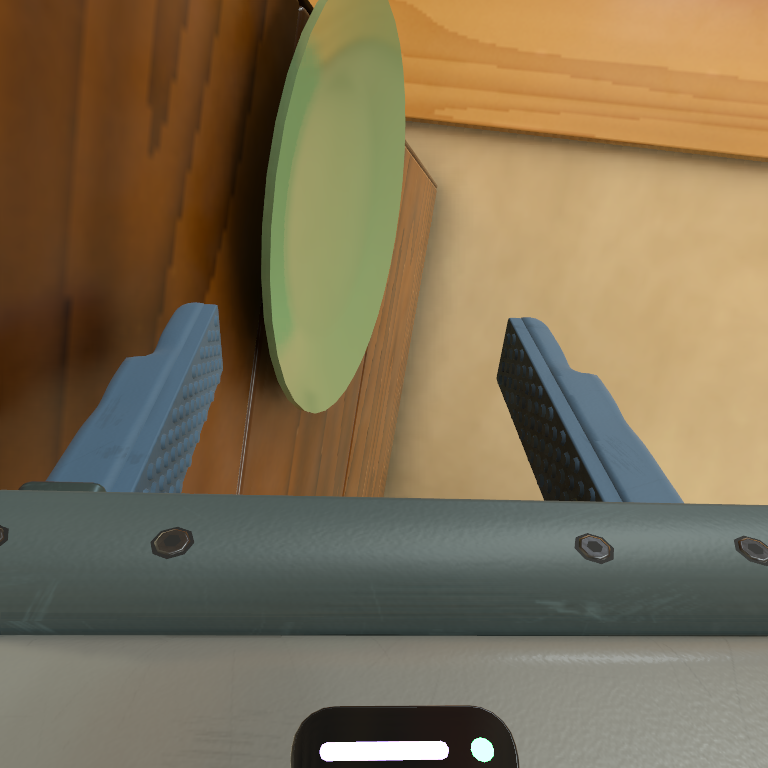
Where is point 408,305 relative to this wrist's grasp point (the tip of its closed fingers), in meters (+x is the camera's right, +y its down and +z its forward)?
(0.028, -0.059, 0.373)

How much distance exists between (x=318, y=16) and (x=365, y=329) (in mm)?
171

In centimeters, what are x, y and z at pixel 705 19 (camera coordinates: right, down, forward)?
(26.5, -30.1, 49.3)

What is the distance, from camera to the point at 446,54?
541mm

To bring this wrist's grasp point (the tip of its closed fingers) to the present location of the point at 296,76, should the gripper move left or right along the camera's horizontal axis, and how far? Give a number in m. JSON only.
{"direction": "left", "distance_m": 0.021}

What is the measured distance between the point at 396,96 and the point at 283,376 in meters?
0.171

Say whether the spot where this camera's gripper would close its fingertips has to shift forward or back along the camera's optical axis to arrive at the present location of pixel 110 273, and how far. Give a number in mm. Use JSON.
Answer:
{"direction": "back", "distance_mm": 20}

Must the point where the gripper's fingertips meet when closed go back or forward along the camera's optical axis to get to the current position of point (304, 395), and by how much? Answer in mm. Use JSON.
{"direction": "forward", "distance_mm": 91}

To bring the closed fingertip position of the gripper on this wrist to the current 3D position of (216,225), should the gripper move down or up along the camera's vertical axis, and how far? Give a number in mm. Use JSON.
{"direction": "up", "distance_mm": 38}

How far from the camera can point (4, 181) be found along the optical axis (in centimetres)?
11.0

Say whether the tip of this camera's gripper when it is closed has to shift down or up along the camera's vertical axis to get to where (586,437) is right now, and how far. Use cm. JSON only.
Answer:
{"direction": "down", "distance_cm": 2.2}

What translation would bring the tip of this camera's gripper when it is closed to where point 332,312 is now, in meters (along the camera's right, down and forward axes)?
(-0.020, -0.024, 0.134)

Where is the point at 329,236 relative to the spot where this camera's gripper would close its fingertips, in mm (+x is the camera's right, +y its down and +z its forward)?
(-19, -55, 107)

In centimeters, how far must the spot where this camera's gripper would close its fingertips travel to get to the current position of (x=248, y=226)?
7.4

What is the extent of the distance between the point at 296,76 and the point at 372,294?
167mm

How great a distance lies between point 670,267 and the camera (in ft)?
1.752

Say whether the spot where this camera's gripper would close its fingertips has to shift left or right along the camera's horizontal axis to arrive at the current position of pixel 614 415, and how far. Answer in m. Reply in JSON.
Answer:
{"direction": "right", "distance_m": 0.053}

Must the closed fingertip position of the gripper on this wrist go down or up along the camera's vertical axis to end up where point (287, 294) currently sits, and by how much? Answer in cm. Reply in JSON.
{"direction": "up", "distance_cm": 2.3}

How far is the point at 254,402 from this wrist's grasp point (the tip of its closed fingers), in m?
0.094

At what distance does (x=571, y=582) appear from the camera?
0.224ft
